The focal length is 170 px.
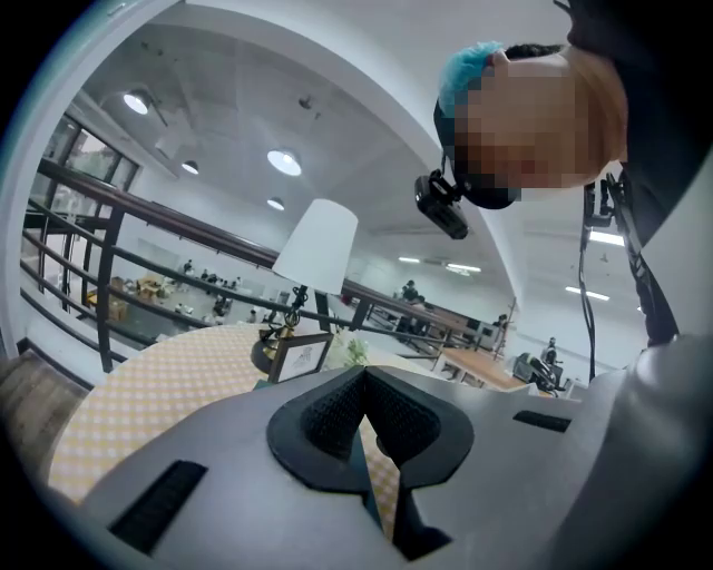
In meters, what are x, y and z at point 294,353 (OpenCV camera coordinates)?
(-0.124, 0.129, 0.288)

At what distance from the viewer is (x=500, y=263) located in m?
2.164

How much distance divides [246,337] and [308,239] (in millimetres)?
305

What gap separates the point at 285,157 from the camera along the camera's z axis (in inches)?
66.90

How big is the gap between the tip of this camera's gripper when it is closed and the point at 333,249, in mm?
243

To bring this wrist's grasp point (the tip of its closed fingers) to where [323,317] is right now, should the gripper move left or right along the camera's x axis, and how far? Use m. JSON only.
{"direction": "left", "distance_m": 0.208}

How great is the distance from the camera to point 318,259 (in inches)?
11.69

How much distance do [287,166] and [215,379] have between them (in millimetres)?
2489

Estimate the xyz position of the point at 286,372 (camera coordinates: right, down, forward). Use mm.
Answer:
(-142, 169, 285)

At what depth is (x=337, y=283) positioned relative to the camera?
333mm

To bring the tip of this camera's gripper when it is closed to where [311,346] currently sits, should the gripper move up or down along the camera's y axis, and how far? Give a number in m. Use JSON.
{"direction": "down", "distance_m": 0.076}

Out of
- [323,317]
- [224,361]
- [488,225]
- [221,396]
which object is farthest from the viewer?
[488,225]

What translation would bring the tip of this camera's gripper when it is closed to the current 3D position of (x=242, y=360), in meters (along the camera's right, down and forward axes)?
(-0.258, 0.107, 0.183)

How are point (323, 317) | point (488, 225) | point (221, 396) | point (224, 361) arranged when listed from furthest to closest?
point (488, 225)
point (323, 317)
point (224, 361)
point (221, 396)

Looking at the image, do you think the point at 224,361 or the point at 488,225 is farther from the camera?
the point at 488,225

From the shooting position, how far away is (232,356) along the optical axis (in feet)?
0.937

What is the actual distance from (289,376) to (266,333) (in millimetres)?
131

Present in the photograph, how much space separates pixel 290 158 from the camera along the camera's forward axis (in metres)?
1.721

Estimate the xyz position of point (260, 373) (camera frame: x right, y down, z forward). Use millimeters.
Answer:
(-203, 180, 286)

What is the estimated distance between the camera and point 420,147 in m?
1.010

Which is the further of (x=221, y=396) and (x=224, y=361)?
(x=224, y=361)

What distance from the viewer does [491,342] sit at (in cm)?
239.5

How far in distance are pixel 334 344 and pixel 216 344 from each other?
11.13 inches

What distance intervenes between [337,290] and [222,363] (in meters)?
0.275

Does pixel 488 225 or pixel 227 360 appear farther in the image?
pixel 488 225

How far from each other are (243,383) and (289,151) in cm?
241.7

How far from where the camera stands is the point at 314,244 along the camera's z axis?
0.295 meters
